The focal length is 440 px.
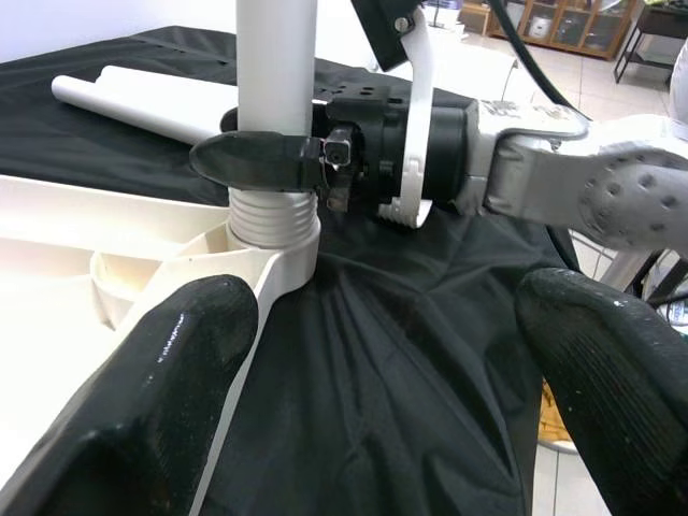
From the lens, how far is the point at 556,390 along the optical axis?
0.08m

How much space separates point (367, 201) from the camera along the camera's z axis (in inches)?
9.33

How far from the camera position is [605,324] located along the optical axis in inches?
2.84

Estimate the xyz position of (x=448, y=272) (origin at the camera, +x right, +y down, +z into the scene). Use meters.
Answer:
(0.067, 0.009, 0.301)

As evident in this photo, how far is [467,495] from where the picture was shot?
18.0cm

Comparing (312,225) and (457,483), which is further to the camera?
(312,225)

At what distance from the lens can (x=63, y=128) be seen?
1.361ft

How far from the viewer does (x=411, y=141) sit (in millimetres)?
204

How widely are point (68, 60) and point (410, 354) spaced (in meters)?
0.63

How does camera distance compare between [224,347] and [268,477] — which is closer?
[224,347]

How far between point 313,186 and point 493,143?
86 millimetres

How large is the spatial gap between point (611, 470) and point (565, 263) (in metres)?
0.29

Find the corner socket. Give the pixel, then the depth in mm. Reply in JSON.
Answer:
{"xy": [296, 267], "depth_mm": 257}

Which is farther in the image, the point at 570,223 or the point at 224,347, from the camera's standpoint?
the point at 570,223

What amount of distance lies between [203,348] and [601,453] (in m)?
0.07

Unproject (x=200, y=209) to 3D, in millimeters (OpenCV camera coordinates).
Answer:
(-92, -31, 269)

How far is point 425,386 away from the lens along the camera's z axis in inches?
8.69

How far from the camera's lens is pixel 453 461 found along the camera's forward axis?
0.625ft
